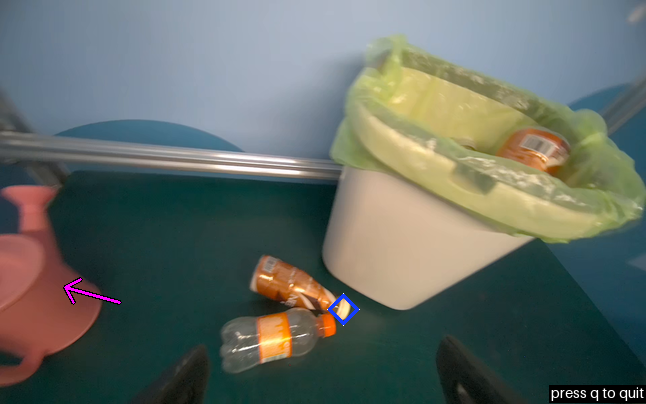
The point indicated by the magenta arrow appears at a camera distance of 0.27 m.
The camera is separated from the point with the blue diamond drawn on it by 0.36 m.
